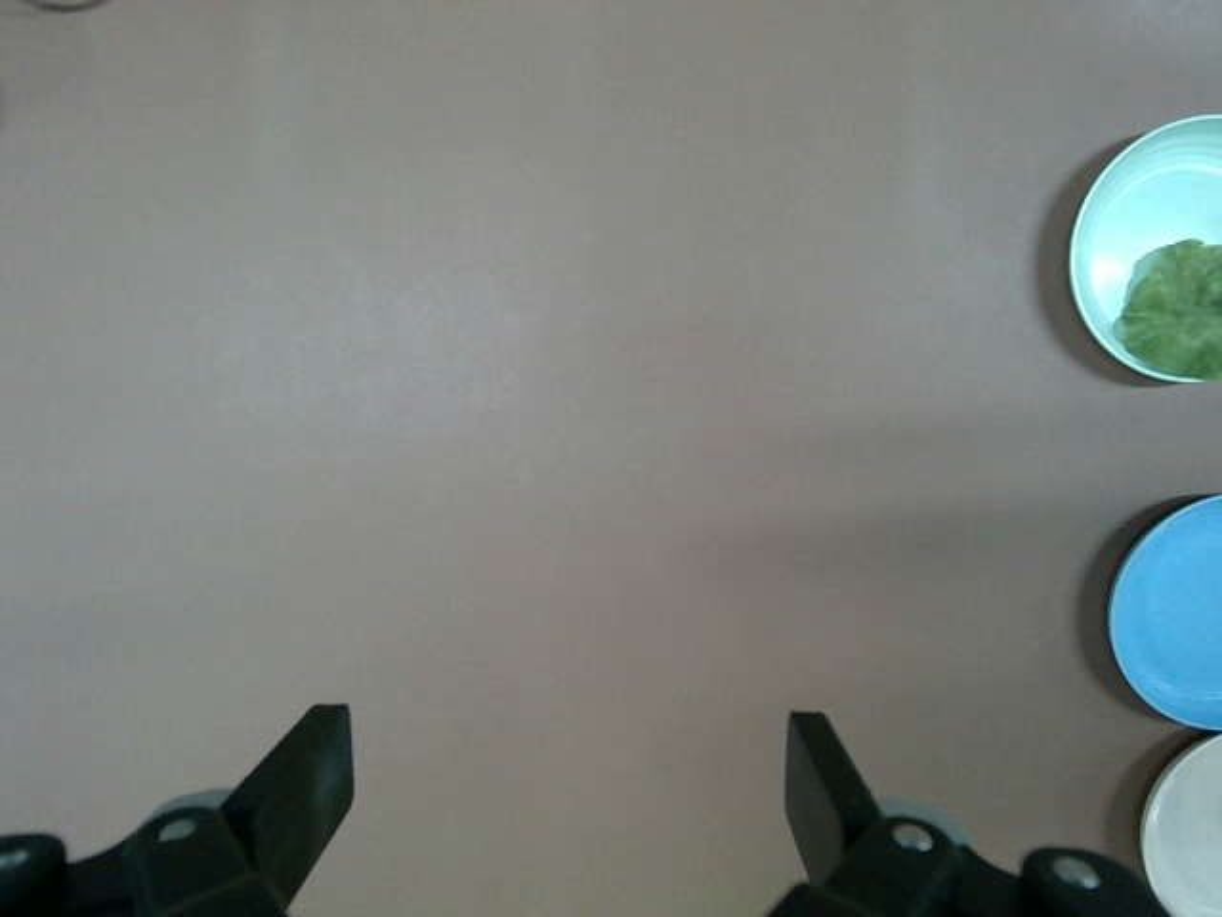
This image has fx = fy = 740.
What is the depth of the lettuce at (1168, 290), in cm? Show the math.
Real size ≈ 9.9 cm
Edges: (1168, 245), (1168, 373)
Size in pixels = 373 - 245 = 128 px
Distance = focal length × real size / size in pixels = 740 × 9.9 / 128 = 57.2 cm
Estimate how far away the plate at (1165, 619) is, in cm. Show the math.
Real size ≈ 16.1 cm
Edges: (1165, 518), (1165, 715)
Size in pixels = 715 - 518 = 197 px
Distance = focal length × real size / size in pixels = 740 × 16.1 / 197 = 60.5 cm
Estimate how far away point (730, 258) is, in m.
0.59
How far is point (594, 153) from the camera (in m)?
0.59
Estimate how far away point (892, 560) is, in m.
0.61
